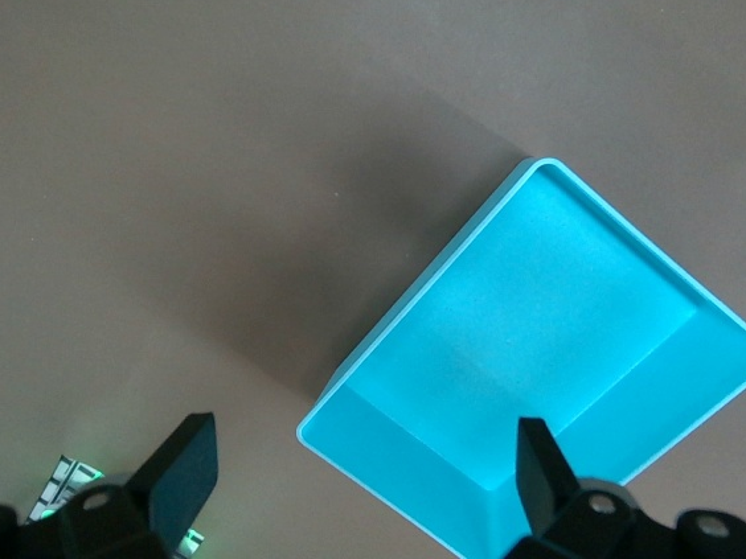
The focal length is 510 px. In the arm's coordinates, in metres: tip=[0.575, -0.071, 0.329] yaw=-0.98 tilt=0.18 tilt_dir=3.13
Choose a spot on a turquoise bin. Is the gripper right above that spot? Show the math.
Turquoise bin: pixel (550, 313)
Going straight down, the gripper lands at: (425, 215)
Offset right in the image ≈ 0.121 m
Offset up in the image ≈ -0.097 m
Image right, in the arm's axes = (cos(yaw), sin(yaw)) = (cos(-0.98), sin(-0.98)) = (0.557, -0.830)
Image up, in the arm's axes = (-sin(yaw), cos(yaw)) = (0.830, 0.557)
Move = offset right · image right + offset up · image up = 0.121 · (0.557, -0.830) + (-0.097) · (0.830, 0.557) = (-0.013, -0.154) m
New position = tip + move = (0.575, -0.071) + (-0.013, -0.154) = (0.562, -0.225) m
Length of the move = √((-0.013)² + (-0.154)²) = 0.155 m
Lined up (within 0.02 m)? 0.155 ≥ 0.02, so no
